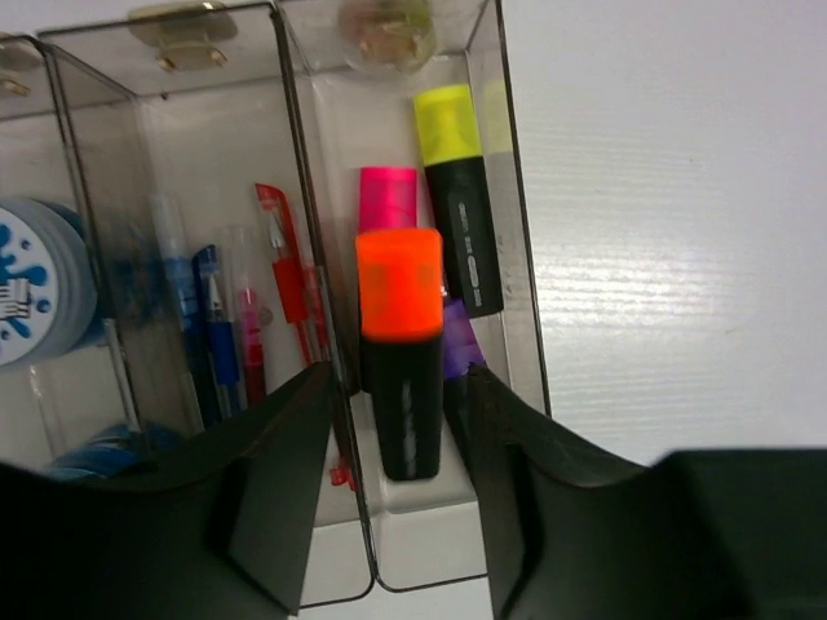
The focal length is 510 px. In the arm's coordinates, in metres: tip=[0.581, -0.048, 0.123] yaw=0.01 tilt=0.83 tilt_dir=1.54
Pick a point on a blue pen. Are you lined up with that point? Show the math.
Blue pen: at (204, 264)
Going straight down, the gripper lands at: (393, 340)
Error right in the picture ≈ -0.088 m
Error up in the picture ≈ 0.037 m
Picture right, in the arm's axes = (cos(yaw), sin(yaw)) = (cos(0.01), sin(0.01)) = (1.000, 0.010)
Picture up, in the arm's axes = (-sin(yaw), cos(yaw)) = (-0.010, 1.000)
Move = error right * picture right + error up * picture up = -0.088 * (1.000, 0.010) + 0.037 * (-0.010, 1.000) = (-0.088, 0.036) m
New position = tip + move = (0.581, -0.048) + (-0.088, 0.036) = (0.493, -0.012) m
Distance to move = sqrt((-0.088)^2 + 0.036^2) = 0.095 m
Lined up (within 0.02 m)? 0.095 >= 0.02, so no
